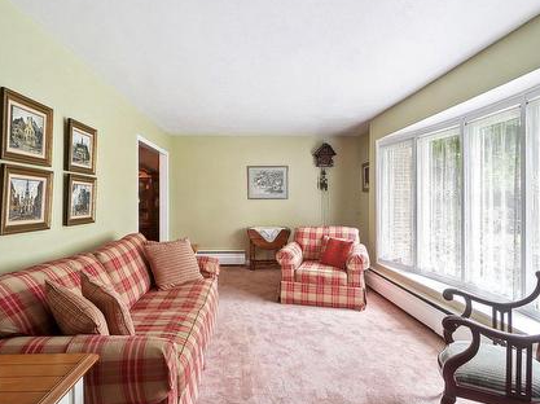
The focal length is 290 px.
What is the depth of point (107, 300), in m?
1.430
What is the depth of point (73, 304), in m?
1.296
